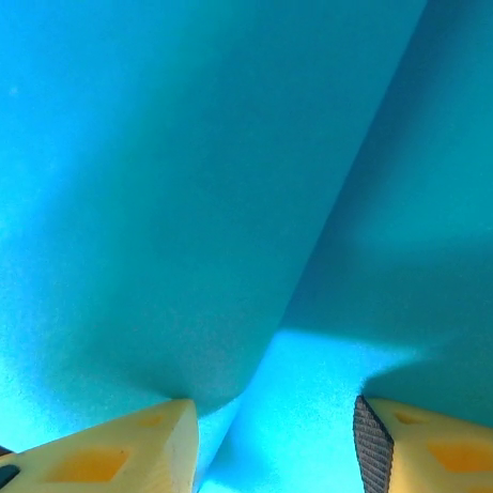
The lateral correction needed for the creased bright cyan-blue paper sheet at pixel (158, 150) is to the left.
